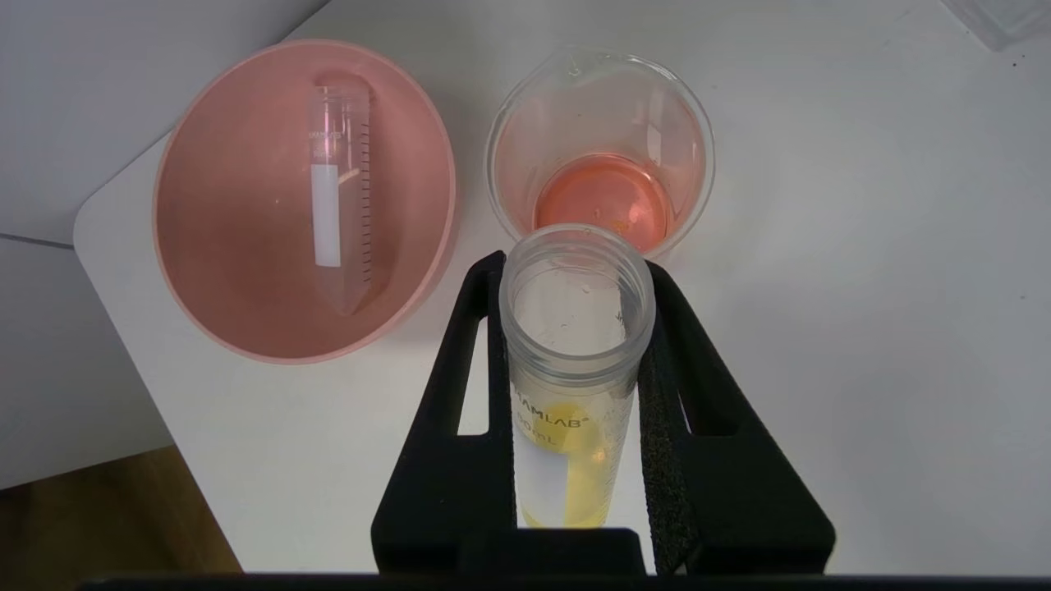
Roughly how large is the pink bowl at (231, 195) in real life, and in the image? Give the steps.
True span ≈ 14.8 cm
Edge pixels: (304, 41), (304, 362)
Span in pixels = 362 - 41 = 321 px
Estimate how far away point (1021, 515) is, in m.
0.246
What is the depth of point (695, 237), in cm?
28.2
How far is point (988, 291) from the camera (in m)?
0.256
